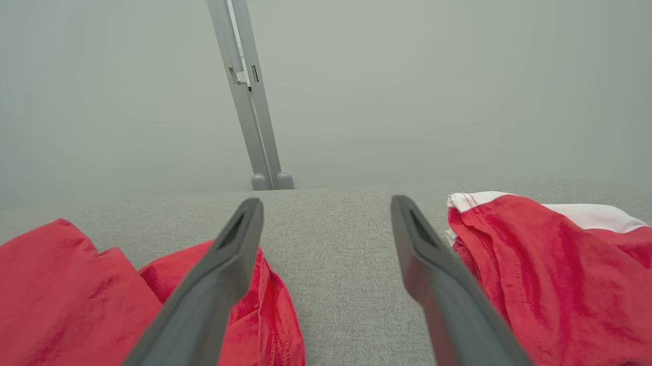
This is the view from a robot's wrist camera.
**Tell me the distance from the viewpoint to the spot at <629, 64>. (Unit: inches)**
24.8in

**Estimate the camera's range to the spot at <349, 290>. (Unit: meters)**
0.280m

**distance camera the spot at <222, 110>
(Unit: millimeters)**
755mm

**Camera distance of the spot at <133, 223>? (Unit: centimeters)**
42.6cm

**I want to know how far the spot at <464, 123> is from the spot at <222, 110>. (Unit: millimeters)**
556mm

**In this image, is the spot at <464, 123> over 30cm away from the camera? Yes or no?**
yes

